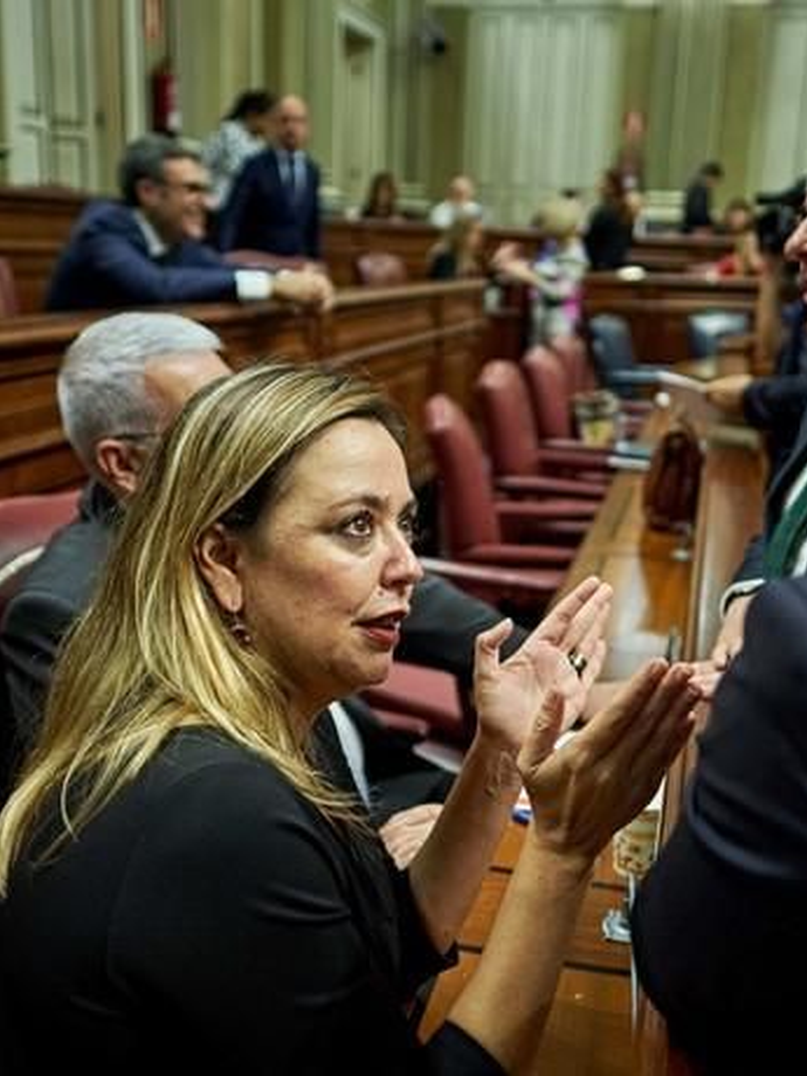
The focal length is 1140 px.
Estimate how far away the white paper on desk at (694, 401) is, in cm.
319.7
